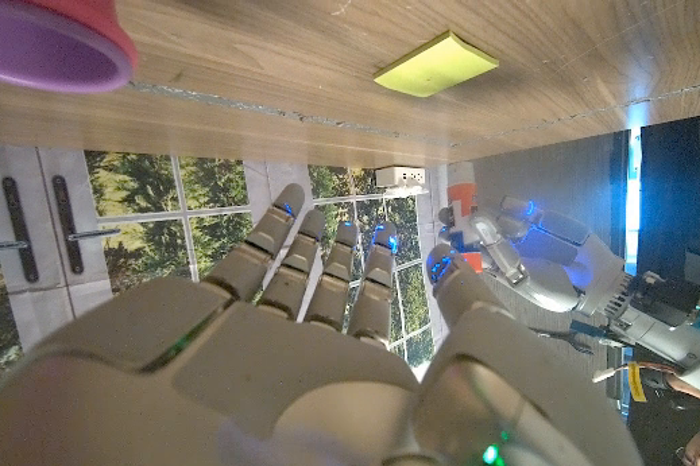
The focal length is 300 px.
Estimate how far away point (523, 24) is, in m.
0.211
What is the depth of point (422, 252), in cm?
96.3
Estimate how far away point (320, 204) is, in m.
0.707
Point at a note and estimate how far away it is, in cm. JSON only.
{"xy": [436, 66], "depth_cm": 25.2}
